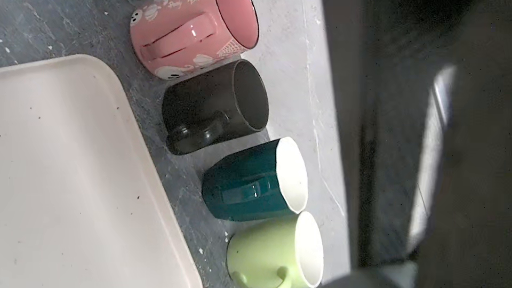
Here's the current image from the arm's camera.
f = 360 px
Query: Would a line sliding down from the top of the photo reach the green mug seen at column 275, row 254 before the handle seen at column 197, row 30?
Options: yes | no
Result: no
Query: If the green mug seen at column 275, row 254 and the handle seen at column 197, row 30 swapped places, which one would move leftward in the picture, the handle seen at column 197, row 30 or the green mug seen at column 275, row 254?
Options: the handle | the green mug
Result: the green mug
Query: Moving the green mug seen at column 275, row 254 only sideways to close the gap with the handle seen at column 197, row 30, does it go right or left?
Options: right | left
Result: left
